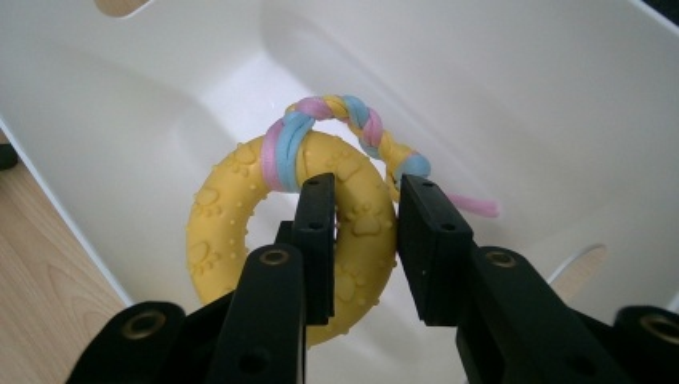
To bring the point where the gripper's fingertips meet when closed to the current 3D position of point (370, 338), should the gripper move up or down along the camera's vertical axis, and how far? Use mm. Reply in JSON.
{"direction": "down", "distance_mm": 91}

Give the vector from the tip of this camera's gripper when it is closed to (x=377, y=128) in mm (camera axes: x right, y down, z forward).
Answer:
(7, -33, 35)

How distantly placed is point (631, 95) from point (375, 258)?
0.133m

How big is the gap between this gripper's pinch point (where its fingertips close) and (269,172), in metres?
0.034

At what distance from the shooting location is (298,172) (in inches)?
4.46

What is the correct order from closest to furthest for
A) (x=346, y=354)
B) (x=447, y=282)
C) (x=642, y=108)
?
1. (x=447, y=282)
2. (x=642, y=108)
3. (x=346, y=354)

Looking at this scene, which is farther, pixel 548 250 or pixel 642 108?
pixel 548 250

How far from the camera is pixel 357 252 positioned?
98 mm

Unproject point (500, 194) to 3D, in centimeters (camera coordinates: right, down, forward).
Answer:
(11.4, 0.2, 24.6)

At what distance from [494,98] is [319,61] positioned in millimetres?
138

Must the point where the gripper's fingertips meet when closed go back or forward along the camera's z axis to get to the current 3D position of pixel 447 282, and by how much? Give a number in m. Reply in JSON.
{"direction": "back", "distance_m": 0.036}

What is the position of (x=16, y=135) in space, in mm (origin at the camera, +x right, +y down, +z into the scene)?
(-106, -19, 114)

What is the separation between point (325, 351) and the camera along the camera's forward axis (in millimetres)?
227

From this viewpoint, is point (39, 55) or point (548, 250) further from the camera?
point (548, 250)

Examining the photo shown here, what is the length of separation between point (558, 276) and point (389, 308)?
11.6 cm

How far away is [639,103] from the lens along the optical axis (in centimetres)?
14.2

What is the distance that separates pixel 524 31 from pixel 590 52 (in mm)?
30

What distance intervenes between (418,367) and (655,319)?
0.611 feet

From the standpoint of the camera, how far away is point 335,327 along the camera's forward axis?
9.5 centimetres

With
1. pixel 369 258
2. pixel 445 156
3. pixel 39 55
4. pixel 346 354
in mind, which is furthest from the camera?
pixel 445 156

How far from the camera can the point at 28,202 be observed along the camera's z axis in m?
0.260

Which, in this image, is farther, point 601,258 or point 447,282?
point 601,258

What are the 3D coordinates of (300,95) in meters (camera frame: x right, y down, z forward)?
(-0.030, -0.076, 0.274)

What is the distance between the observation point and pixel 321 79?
275 millimetres

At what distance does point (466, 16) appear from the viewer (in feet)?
0.584

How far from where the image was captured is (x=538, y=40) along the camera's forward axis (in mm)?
158
